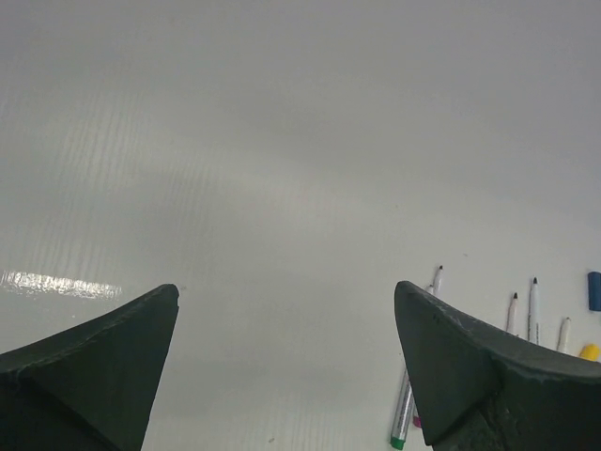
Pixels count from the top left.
Question: Check: the spot at pixel [498, 258] nearer than 500 mm to camera? (yes/no)
Answer: Yes

Question: Can you see whether the spot at pixel [30, 434] or the spot at pixel [452, 80] is farther from the camera?
Answer: spot at pixel [452, 80]

Question: Which of these is closer to the viewer: the spot at pixel [537, 244] or the spot at pixel [407, 353]?
Answer: spot at pixel [407, 353]

Question: Measure the spot at pixel [30, 434] to the spot at pixel [498, 258], straight line. Answer in mm. Just the number.
Answer: 369

Question: For this image, determine the depth of the spot at pixel [516, 192]. Answer in mm. Just the number.
Answer: 374

